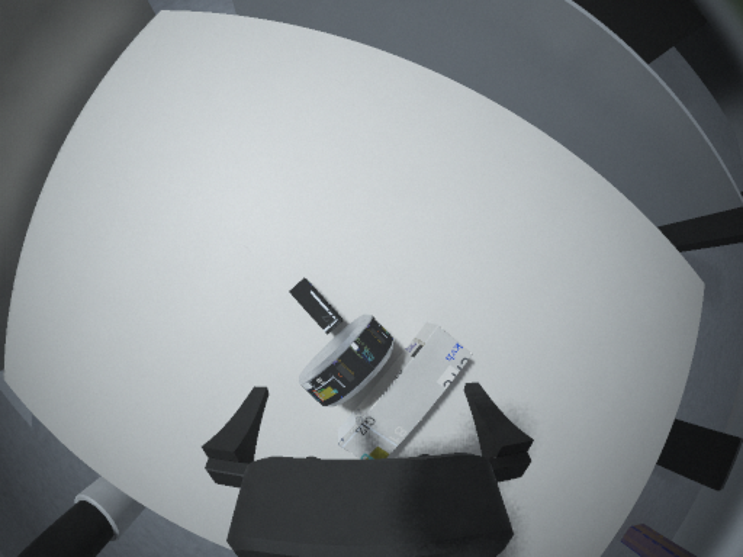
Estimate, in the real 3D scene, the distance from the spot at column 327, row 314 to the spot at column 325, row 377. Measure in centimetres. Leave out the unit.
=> 6.6
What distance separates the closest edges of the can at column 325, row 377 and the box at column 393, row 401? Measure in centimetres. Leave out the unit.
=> 2.4
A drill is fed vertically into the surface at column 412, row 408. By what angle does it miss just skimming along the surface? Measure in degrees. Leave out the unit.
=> 90
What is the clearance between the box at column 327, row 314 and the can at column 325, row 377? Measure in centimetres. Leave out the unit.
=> 0.8
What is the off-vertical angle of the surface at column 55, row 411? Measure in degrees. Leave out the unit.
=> 90
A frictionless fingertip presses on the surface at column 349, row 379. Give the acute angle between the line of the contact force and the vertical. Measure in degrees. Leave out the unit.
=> 5
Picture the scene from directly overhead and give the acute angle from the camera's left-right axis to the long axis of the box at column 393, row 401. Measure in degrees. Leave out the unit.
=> 51
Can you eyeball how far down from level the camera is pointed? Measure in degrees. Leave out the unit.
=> 83
